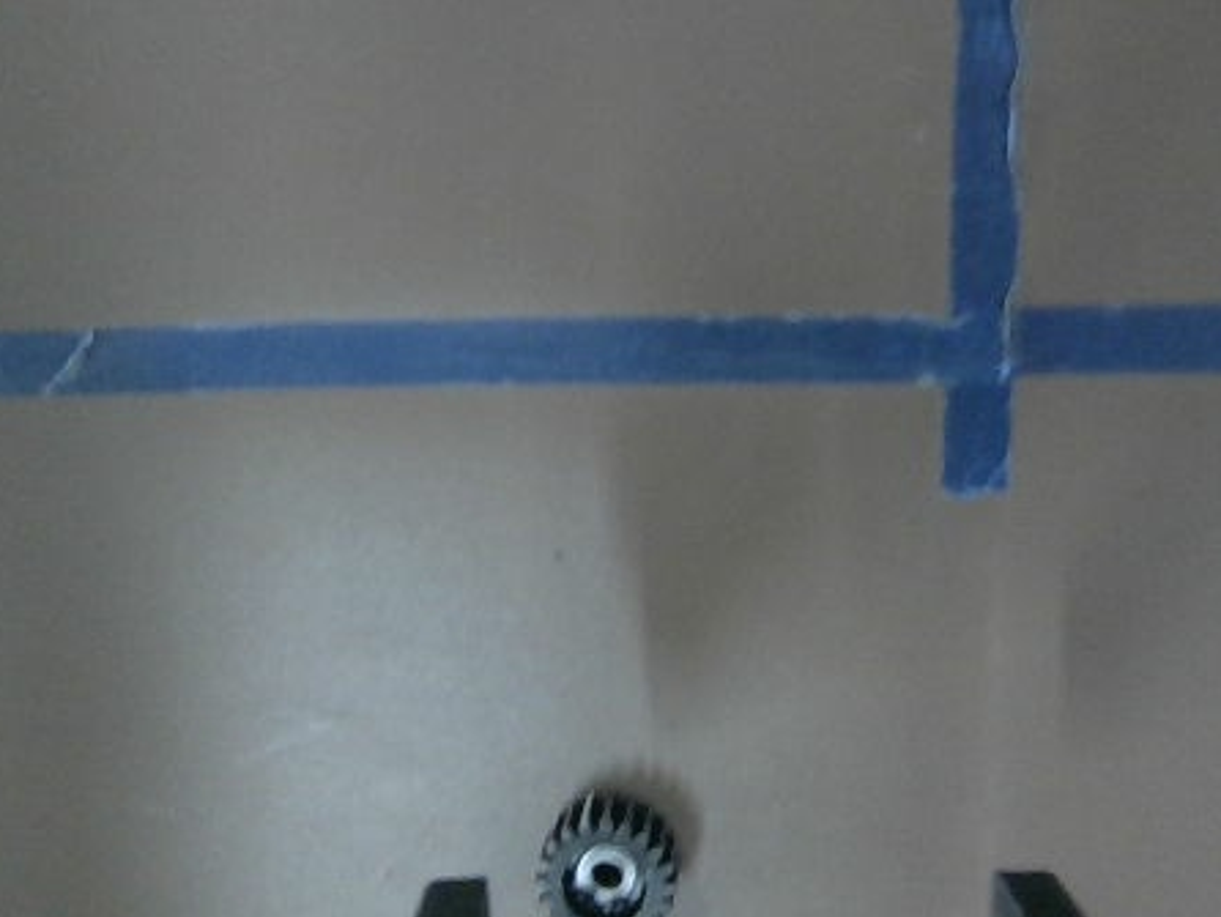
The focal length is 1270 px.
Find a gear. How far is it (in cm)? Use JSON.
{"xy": [611, 869], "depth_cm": 20.2}
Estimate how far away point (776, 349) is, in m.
0.190
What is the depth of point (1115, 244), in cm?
18.4
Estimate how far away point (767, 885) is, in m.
0.203
